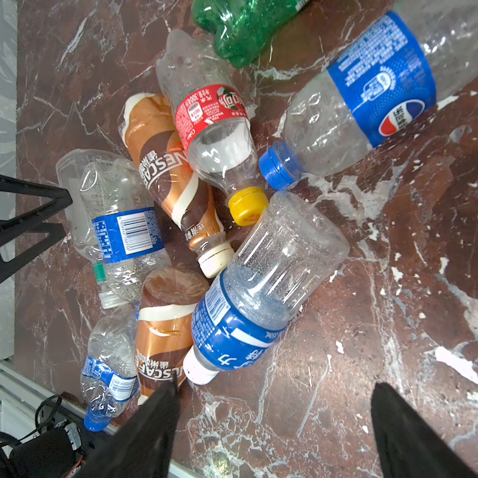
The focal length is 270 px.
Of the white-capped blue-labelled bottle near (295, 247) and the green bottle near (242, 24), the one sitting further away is the green bottle.
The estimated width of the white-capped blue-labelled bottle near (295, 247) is 5.6 cm.
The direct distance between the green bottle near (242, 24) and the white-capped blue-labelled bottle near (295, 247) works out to 16.7 cm.
